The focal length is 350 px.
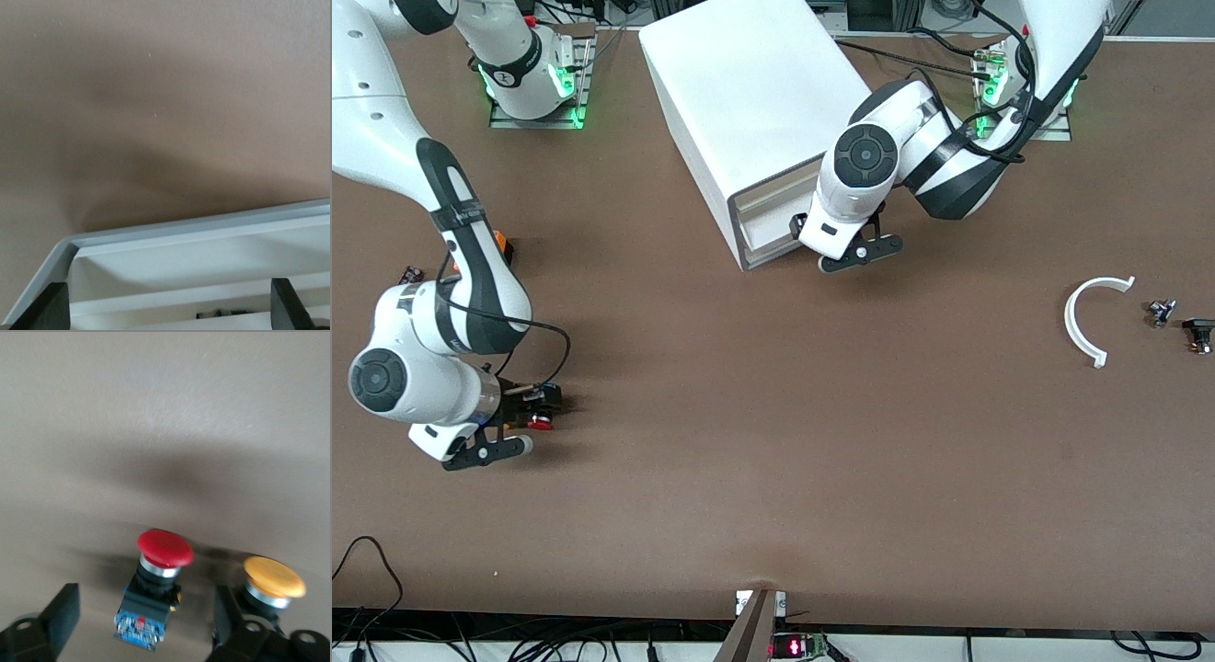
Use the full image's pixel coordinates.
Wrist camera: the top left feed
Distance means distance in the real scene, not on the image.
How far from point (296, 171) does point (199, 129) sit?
86 millimetres

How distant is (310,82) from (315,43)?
0.089 ft

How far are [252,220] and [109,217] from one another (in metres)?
0.13

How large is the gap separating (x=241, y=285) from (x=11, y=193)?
0.712ft

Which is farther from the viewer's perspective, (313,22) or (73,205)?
(73,205)

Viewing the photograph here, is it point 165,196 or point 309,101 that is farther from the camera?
point 165,196

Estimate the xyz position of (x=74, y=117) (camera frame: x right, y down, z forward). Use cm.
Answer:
(-7.1, -3.8, 28.5)

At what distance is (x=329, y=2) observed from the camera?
22.2 centimetres

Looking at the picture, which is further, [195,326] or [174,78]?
[174,78]

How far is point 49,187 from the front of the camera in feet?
1.04

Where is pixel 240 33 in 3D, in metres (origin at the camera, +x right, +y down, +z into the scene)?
(0.053, -0.092, 0.239)

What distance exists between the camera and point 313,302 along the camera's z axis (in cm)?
20.9

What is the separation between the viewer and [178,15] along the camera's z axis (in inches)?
9.49

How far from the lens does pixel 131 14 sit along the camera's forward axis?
0.806 ft

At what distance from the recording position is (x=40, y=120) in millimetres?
291

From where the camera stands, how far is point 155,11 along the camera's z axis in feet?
0.79

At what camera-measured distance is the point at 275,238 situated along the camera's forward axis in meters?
0.27
